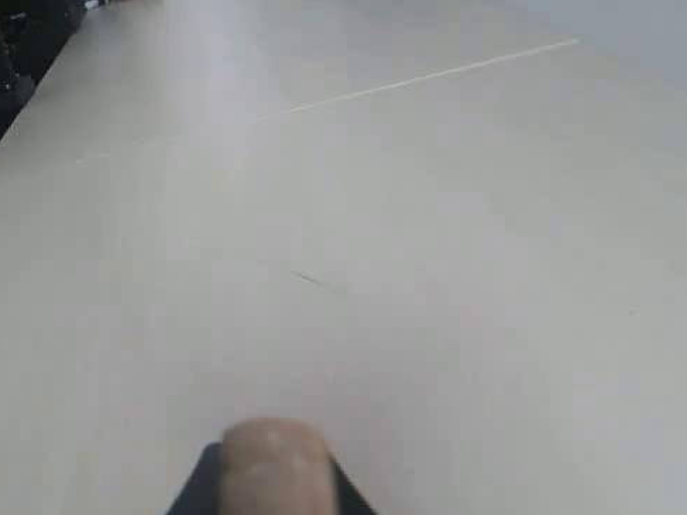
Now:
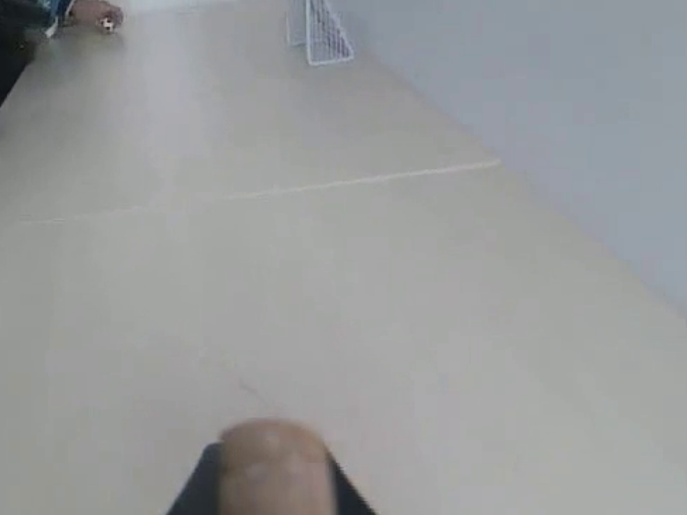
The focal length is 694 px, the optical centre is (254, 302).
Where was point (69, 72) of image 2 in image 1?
[112, 30]
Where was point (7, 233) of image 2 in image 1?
[55, 173]
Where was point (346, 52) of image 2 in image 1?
out of view
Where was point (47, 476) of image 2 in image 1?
[101, 382]
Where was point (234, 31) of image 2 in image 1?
out of view
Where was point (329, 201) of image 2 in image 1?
[387, 103]
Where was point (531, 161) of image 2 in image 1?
[613, 27]
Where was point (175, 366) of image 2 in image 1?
[230, 270]
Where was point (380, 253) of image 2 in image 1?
[447, 143]
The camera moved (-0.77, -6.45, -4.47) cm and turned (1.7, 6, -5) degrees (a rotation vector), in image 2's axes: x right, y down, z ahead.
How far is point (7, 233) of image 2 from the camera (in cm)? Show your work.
Match in image 1: (55, 173)
Lens distortion: small
Corrected for the turn = (55, 173) rotated by (-1.7, -6, 5) degrees = (-13, 169)
Disparity in y = 169 - 233 = -64 px
Pixels from centre = 169 - 302 = -133 px
Depth = (focal length * move down - pixels from centre * move ahead) / disparity = (694 * (-6.45) - (-133) * (-4.47)) / (-64) = (-4476.3 - 594.51) / (-64) = -5070.81 / (-64) = 79.2 cm
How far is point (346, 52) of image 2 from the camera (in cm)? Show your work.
Match in image 1: out of view, so can't triangulate
Depth by eye: about 140.4 cm
